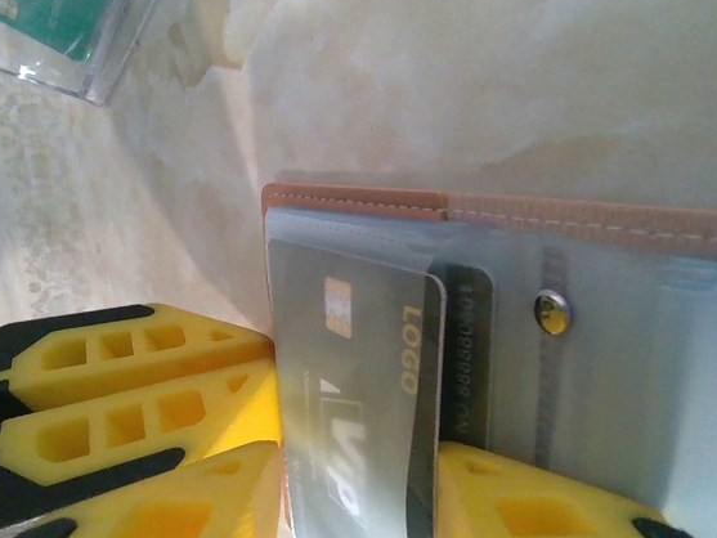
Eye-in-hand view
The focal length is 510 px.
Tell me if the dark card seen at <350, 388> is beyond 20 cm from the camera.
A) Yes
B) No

B)

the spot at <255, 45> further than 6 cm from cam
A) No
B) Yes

B)

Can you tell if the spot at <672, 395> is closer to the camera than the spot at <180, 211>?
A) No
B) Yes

B)

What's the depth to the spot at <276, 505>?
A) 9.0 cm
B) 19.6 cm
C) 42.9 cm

A)

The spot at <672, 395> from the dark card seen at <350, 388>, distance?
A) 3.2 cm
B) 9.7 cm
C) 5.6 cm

C)

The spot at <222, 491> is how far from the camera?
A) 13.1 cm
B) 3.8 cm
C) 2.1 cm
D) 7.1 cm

D)

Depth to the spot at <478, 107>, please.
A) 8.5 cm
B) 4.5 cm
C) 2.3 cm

A)

